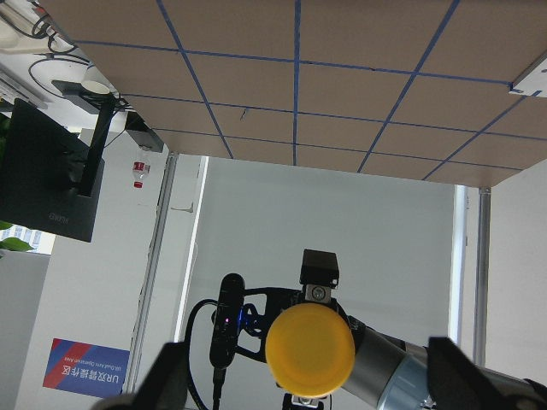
The yellow cap at column 309, row 348 is located 12.0 centimetres from the end effector's fingertips.
